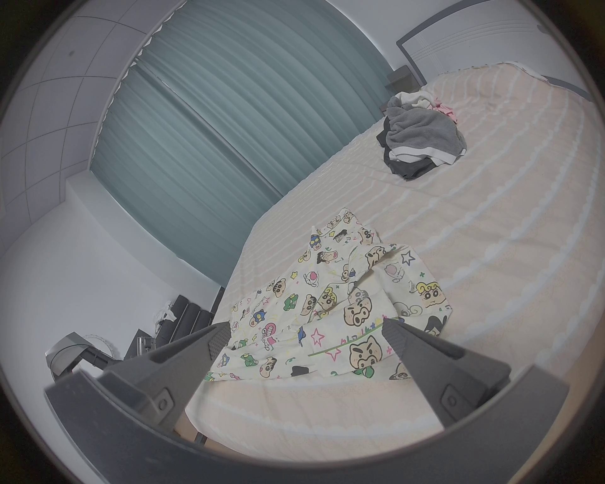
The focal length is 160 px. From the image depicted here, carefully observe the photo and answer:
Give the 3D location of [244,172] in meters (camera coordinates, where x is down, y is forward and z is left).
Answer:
(-0.683, 1.469, 0.562)

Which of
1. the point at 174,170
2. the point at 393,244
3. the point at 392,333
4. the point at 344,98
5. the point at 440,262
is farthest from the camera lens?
the point at 174,170

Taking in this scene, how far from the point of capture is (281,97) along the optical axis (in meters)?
1.114

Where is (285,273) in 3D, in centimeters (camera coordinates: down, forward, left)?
(9.0, 47.3, 5.0)

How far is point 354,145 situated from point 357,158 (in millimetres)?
316

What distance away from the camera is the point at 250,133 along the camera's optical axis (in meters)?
1.270

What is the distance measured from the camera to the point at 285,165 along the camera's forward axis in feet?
4.785

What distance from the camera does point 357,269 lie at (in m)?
0.292

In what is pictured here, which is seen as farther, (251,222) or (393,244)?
(251,222)

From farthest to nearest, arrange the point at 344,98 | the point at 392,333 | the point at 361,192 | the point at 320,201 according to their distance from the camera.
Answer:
1. the point at 344,98
2. the point at 320,201
3. the point at 361,192
4. the point at 392,333

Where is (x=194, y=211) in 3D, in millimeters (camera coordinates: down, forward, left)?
(-350, 1657, 1241)

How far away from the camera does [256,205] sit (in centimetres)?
167.1

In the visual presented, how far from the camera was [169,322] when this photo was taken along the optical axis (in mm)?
1417

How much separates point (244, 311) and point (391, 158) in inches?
27.89

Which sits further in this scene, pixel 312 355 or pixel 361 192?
pixel 361 192

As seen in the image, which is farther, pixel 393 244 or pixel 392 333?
pixel 393 244

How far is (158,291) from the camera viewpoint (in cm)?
156.9

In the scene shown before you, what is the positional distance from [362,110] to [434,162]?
136.2 centimetres

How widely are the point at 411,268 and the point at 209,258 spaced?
232.1 cm

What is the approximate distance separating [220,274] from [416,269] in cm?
245.6

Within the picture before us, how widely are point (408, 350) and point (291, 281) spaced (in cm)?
39.9

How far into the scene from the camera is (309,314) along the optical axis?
1.069 ft

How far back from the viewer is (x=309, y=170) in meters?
1.489
